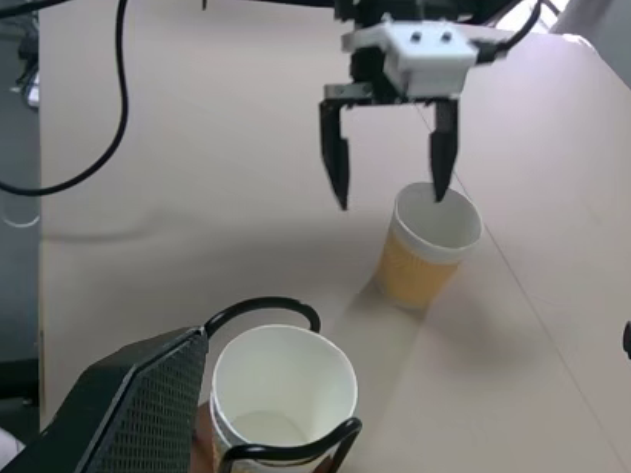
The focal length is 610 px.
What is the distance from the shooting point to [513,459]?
42.5cm

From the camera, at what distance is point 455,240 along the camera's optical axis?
1.575 ft

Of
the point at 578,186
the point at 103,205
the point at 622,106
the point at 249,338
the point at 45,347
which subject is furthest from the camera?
the point at 622,106

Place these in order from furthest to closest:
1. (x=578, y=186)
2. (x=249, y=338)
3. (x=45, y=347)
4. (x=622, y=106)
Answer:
(x=622, y=106), (x=578, y=186), (x=45, y=347), (x=249, y=338)

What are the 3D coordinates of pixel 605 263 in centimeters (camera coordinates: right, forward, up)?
(29.9, 60.6, -2.8)

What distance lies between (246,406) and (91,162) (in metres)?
0.284

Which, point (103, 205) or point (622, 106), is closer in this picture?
point (103, 205)

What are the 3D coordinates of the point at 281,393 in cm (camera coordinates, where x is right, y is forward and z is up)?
(-1.9, 34.4, -9.0)

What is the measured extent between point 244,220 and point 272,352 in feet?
0.691

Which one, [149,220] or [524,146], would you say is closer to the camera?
[149,220]

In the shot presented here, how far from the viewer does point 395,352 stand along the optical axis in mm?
466

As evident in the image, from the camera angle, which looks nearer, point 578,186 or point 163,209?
point 163,209

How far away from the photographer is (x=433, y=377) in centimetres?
45.9

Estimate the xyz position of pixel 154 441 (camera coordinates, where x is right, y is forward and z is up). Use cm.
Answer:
(-2.1, 7.9, -2.7)

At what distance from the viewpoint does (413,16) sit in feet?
1.276

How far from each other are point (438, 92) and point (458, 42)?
0.097 ft

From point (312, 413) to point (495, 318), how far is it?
23.9 cm

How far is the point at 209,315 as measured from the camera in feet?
1.477

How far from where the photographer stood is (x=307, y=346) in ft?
1.072

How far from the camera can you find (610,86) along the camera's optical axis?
914 mm

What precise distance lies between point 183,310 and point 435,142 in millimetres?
216

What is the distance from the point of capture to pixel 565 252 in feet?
1.975

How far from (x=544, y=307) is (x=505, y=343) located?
0.068 meters
